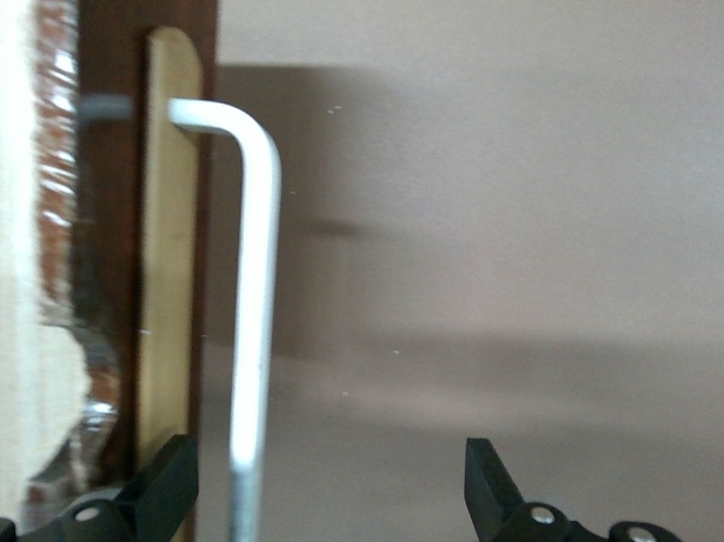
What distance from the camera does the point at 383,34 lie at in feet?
0.870

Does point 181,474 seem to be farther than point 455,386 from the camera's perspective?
No

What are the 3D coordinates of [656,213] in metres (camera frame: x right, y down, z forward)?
(0.164, -0.032, 0.254)

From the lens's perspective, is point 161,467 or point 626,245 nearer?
point 161,467

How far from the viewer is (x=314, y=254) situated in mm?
283

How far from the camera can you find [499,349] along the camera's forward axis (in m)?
0.274

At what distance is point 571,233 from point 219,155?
21.6 cm

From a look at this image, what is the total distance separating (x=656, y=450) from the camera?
0.266m

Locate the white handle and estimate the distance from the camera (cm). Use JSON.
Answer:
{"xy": [252, 333], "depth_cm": 14.0}

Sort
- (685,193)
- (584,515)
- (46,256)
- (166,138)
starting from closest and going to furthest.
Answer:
(46,256) < (166,138) < (685,193) < (584,515)

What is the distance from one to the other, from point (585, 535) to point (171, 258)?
133 mm

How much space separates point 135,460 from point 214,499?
8.01 inches

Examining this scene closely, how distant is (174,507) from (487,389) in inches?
7.71

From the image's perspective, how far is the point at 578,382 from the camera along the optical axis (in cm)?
26.9

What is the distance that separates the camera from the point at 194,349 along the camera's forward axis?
159 mm

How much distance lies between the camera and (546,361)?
27.0cm

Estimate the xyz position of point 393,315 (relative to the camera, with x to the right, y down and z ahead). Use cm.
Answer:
(1.9, 2.8, 28.0)

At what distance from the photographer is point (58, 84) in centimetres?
10.7
